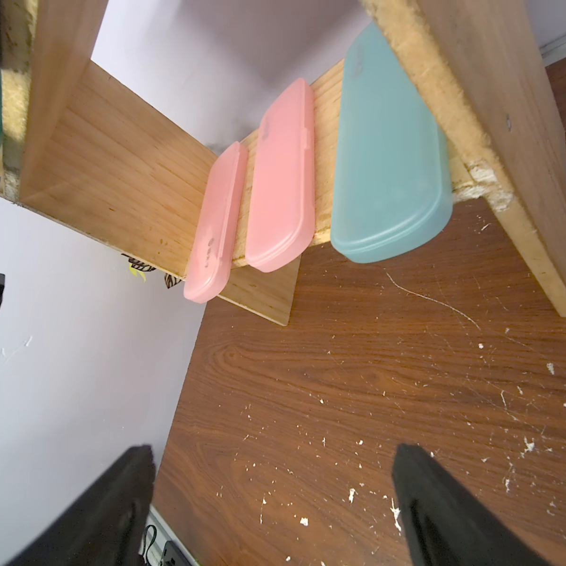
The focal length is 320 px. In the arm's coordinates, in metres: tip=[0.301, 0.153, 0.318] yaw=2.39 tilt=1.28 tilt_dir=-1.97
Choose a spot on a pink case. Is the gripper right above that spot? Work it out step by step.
Pink case: at (281, 207)
Spot straight below the gripper: (549, 514)
Gap right in the picture ≈ -0.046 m
Gap up in the picture ≈ 0.200 m
Picture right, in the arm's axes = (cos(yaw), sin(yaw)) = (cos(2.39), sin(2.39)) = (-0.731, 0.683)
Picture up, in the arm's axes = (-sin(yaw), cos(yaw)) = (-0.683, -0.731)
Move = gap right × picture right + gap up × picture up = -0.046 × (-0.731, 0.683) + 0.200 × (-0.683, -0.731) = (-0.103, -0.178) m
New position = tip + move = (0.301, 0.153) + (-0.103, -0.178) = (0.198, -0.025) m
Distance to move = √((-0.103)² + (-0.178)²) = 0.206 m
Lined up (within 0.02 m)? 0.206 ≥ 0.02, so no
